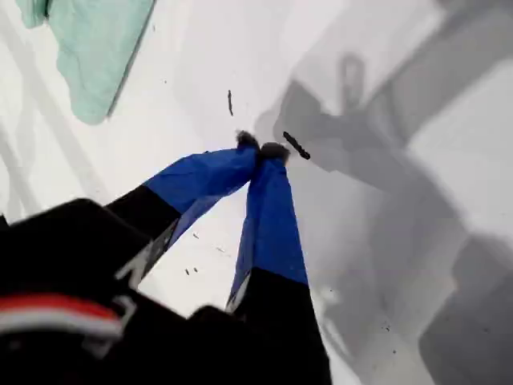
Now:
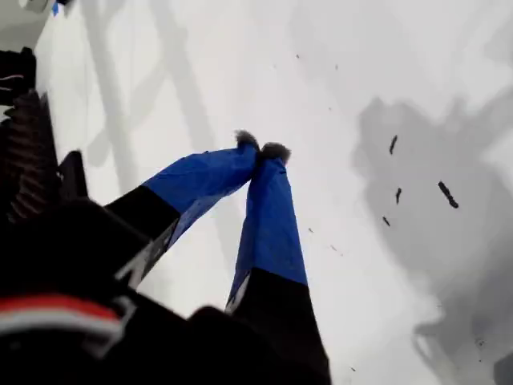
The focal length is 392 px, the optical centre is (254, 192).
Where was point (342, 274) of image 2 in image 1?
[220, 272]
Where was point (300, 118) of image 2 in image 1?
[135, 117]
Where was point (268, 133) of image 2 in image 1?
[118, 145]
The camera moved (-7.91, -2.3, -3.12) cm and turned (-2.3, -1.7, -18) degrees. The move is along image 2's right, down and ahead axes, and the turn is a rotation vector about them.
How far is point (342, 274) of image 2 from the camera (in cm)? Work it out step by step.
Match in image 1: (220, 272)
Lens distortion: small
With the camera's turn undone = (220, 272) rotated by (2.3, 1.7, 18) degrees = (211, 243)
Parallax in x = 211 - 342 = -131 px
Pixels from centre = 211 - 254 = -43 px
Depth = (focal length * move right - pixels from centre * move ahead) / parallax = (392 * (-7.91) - (-43) * (-3.12)) / (-131) = (-3100.72 - 134.16) / (-131) = -3234.88 / (-131) = 24.7 cm
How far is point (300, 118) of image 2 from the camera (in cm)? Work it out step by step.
Match in image 1: (135, 117)
Lens distortion: small
With the camera's turn undone = (135, 117) rotated by (2.3, 1.7, 18) degrees = (178, 70)
Parallax in x = 178 - 300 = -122 px
Pixels from centre = 178 - 254 = -76 px
Depth = (focal length * move right - pixels from centre * move ahead) / parallax = (392 * (-7.91) - (-76) * (-3.12)) / (-122) = (-3100.72 - 237.12) / (-122) = -3337.84 / (-122) = 27.4 cm
